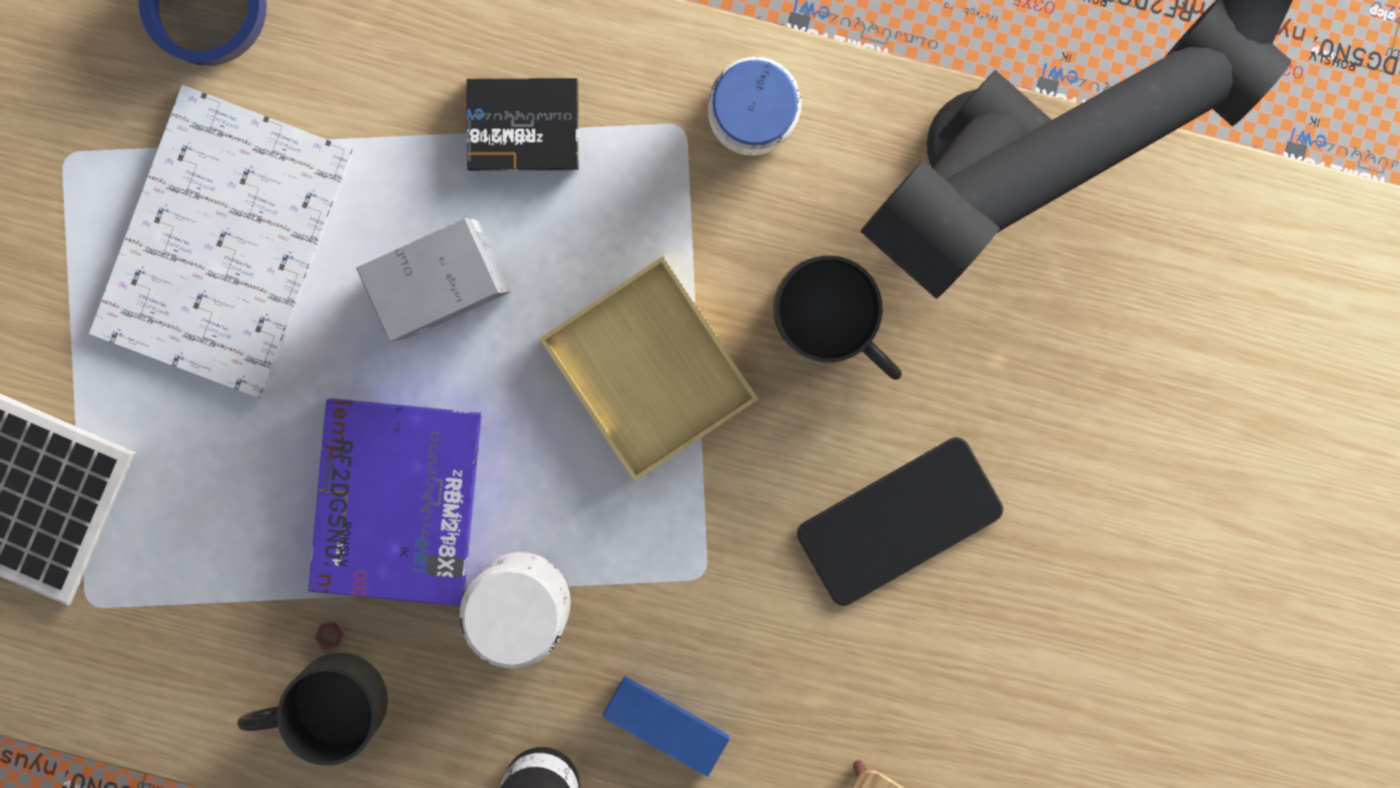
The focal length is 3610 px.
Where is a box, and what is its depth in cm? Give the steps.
Location: (433, 279)
Edges: (373, 306), (492, 252)
Span in the image = sqrt((492 - 373)**2 + (306 - 252)**2) = 131 px
Actual span ~ 9.7 cm
Depth = focal length * actual span / span in the image = 3610 * 9.7 / 131 = 267.3 cm
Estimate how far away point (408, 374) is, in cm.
282.3
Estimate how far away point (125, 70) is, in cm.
281.6
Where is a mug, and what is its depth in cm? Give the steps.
Location: (831, 312)
Edges: (831, 362), (855, 262)
Span in the image = sqrt((855 - 831)**2 + (362 - 262)**2) = 103 px
Actual span ~ 8.0 cm
Depth = focal length * actual span / span in the image = 3610 * 8.0 / 103 = 280.4 cm
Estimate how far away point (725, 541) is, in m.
2.828
